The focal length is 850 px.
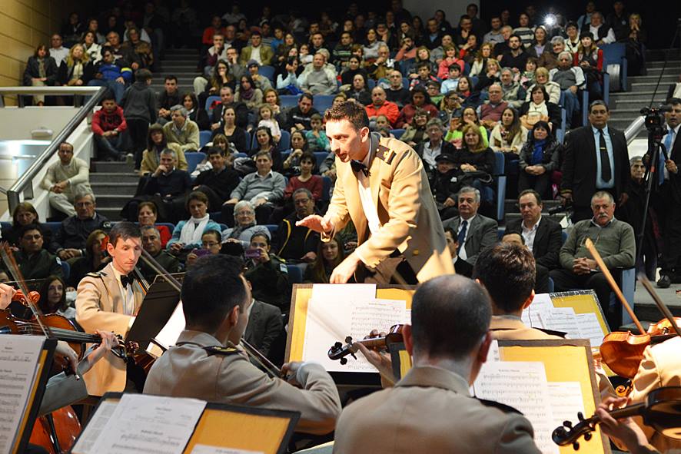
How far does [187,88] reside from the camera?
38.3 feet

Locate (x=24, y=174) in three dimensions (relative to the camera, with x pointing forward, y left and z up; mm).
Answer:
(8531, 3148, 522)

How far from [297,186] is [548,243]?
2411 millimetres

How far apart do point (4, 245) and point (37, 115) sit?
24.7ft

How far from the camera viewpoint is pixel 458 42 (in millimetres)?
11883

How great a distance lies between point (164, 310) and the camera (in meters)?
3.56

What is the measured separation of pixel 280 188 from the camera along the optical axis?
7.79 metres

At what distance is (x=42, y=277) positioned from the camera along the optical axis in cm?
652

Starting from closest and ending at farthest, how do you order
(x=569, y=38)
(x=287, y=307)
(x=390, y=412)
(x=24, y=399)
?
1. (x=390, y=412)
2. (x=24, y=399)
3. (x=287, y=307)
4. (x=569, y=38)

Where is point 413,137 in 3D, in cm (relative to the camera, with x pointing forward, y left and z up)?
(848, -73, 89)

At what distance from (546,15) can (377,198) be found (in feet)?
30.5

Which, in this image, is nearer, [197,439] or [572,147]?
[197,439]

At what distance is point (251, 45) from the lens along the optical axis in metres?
11.7

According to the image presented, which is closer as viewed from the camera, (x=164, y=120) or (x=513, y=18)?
(x=164, y=120)

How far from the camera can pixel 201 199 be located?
727 cm

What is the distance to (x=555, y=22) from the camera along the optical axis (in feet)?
37.9

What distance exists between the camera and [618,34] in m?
10.8

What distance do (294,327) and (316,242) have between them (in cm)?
323

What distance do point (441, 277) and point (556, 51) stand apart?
29.1ft

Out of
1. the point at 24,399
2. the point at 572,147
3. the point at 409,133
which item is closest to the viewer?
the point at 24,399

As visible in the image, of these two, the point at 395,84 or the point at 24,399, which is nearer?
the point at 24,399

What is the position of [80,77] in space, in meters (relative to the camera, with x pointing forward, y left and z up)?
(11.23, 3.42, 1.97)

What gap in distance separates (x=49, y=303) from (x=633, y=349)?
165 inches
